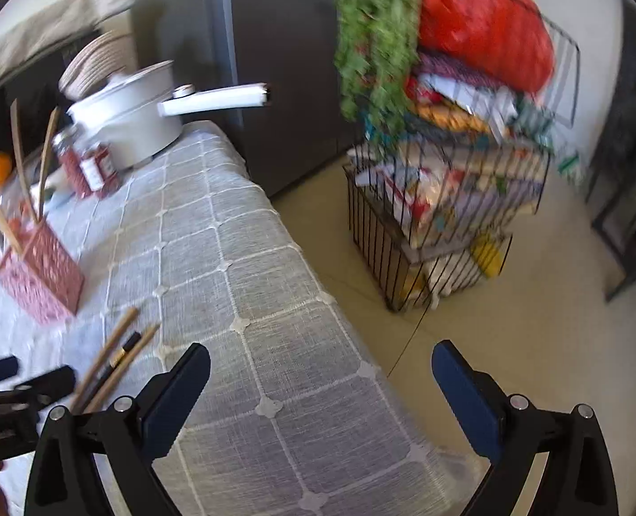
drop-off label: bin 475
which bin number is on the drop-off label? The label says bin 475.
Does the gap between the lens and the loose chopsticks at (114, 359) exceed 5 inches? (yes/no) Yes.
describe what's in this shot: A table with a grey and white checked cloth holds a white pot, jars, a pink holder and some sticks, with a stacked wire basket rack full of packages on the tiled floor beside it and dark gripper jaws in the foreground.
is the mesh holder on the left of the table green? No, it's pink.
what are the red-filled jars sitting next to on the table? The white pot with a handle.
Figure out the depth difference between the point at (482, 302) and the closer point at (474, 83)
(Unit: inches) Roughly 13.2 inches.
